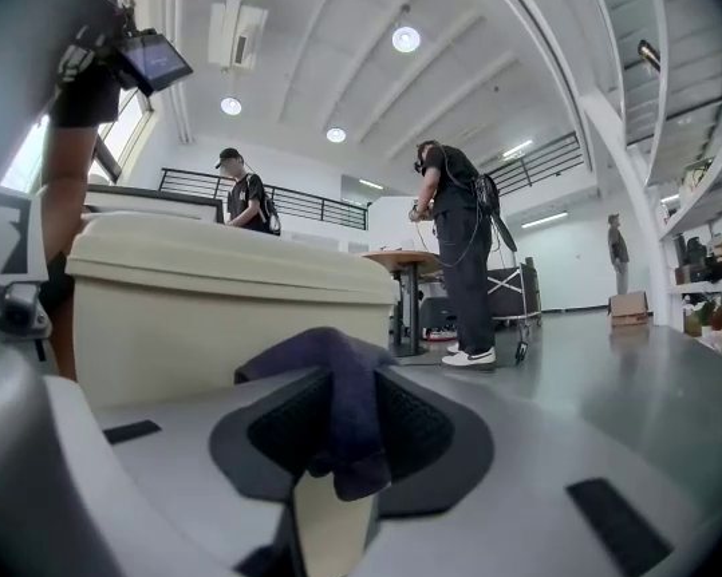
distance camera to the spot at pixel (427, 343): 1.96 m.
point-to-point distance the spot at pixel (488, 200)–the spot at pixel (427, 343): 1.41 m.
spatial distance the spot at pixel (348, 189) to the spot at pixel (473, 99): 4.76 m.
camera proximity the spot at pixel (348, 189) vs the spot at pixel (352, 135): The spot at pixel (352, 135).
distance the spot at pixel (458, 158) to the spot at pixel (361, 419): 1.55 m.
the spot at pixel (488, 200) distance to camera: 1.06 m.
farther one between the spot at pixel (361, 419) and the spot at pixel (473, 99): The spot at pixel (473, 99).
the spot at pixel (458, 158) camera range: 1.14 m.
